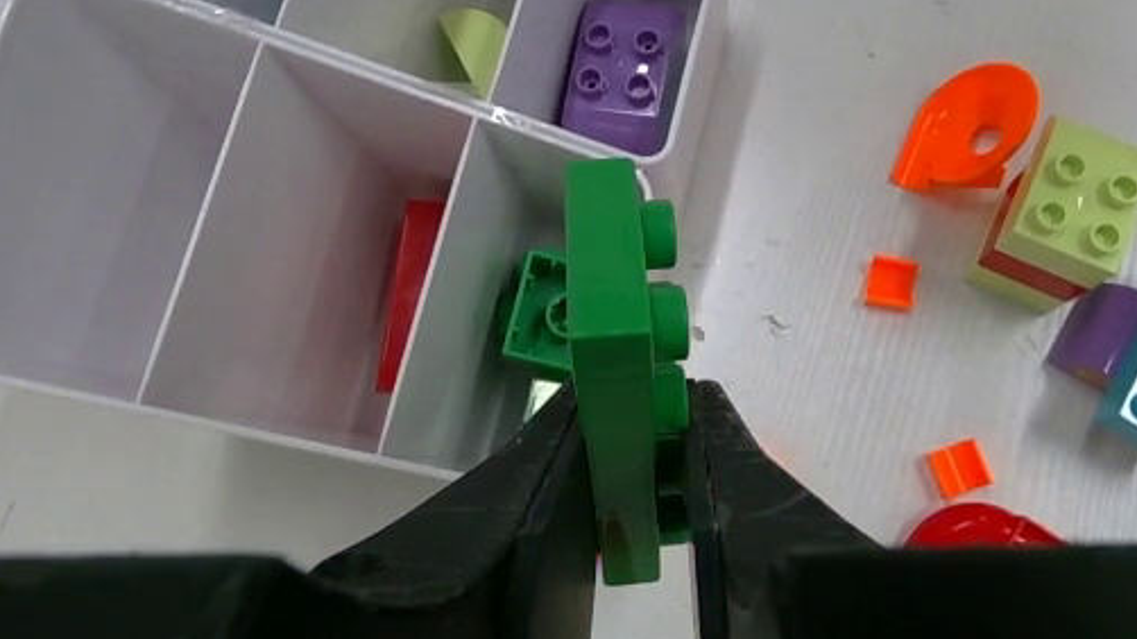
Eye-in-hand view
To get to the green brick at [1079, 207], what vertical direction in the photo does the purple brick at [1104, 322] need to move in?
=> up
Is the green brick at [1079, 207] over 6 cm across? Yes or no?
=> no
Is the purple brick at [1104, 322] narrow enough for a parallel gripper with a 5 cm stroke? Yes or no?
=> yes
